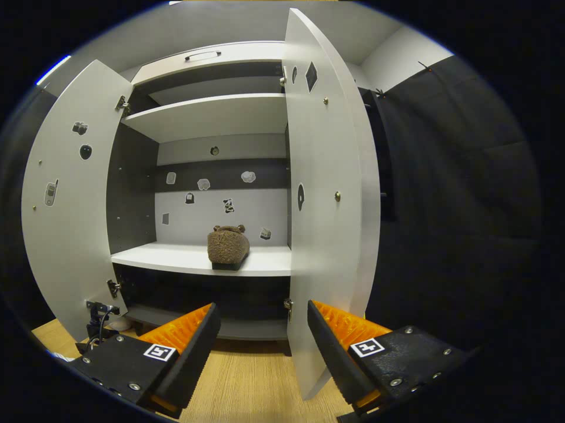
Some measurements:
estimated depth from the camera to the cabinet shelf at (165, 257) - 16.1 inches
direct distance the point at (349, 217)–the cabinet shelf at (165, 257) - 18.5 inches
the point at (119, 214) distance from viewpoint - 15.4 inches
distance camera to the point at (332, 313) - 4.7 inches
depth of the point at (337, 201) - 5.9 inches
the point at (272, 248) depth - 22.8 inches
